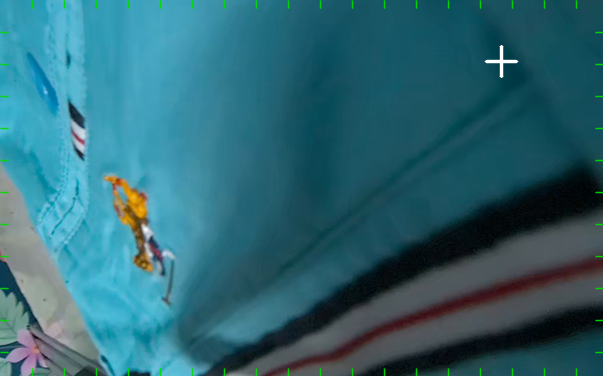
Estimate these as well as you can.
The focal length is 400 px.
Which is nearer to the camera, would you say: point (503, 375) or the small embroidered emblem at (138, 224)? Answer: point (503, 375)
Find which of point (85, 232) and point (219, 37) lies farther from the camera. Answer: point (85, 232)
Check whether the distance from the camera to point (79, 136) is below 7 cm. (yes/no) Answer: no
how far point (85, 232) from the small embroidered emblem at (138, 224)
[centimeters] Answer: 4.4 cm
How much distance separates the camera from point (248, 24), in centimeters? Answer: 7.1 cm
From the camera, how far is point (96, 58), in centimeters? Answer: 10.2 cm
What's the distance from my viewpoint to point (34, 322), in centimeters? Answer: 53.4 cm
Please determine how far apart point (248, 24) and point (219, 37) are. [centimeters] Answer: 0.8 cm
